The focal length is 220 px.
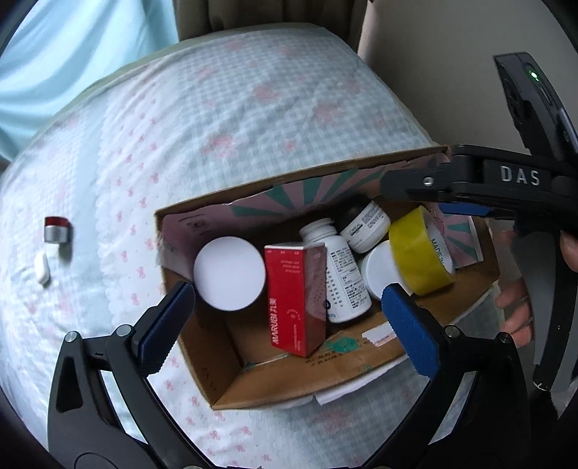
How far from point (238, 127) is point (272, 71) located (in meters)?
0.154

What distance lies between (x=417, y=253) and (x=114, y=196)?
402 millimetres

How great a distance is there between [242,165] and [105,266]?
0.250 meters

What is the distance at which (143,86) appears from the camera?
0.327 metres

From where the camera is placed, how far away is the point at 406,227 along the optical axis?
20.0 centimetres

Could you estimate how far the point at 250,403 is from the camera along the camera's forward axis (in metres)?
0.124

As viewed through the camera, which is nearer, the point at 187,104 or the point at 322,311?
the point at 322,311

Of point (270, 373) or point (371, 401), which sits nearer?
point (270, 373)

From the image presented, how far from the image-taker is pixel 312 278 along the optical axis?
187 mm

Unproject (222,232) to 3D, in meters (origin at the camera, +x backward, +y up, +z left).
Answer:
(-0.225, -0.011, 0.069)

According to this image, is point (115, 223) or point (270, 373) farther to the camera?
point (115, 223)

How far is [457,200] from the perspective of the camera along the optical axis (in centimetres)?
8.3

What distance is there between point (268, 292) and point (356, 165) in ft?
0.454

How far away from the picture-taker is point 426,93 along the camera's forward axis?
43.3cm

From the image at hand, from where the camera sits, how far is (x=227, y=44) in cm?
36.9

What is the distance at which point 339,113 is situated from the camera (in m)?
0.321

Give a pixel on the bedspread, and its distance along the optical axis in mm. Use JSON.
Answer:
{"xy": [224, 119], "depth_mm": 305}

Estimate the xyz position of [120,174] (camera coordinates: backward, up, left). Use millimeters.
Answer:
(-272, 75, 266)
